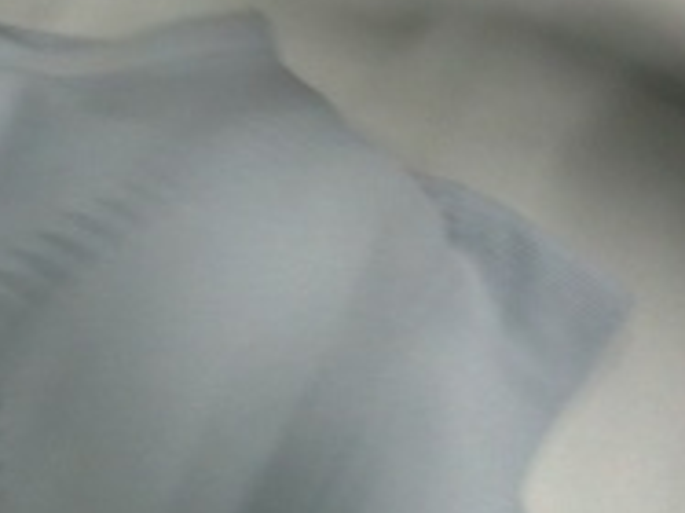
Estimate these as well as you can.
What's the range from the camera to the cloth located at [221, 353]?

21.2 centimeters.

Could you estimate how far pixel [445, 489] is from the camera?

21.7 centimeters.

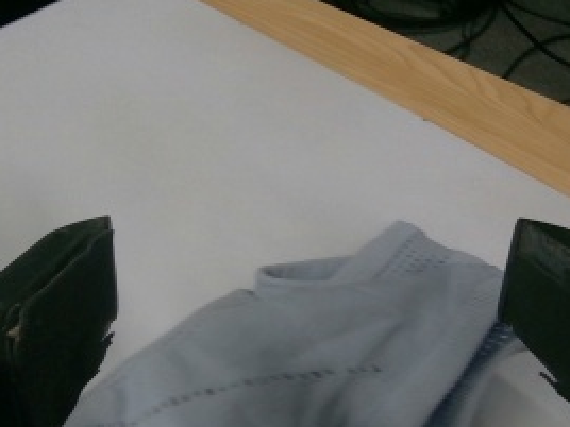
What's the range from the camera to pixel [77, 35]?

43.2 centimeters.

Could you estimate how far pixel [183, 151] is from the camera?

31.6 centimeters.

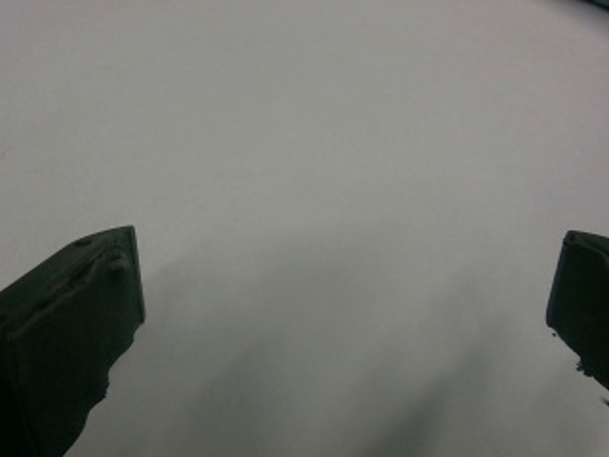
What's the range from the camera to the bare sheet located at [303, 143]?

17.3 centimeters.

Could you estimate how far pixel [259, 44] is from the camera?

21.4 centimeters.

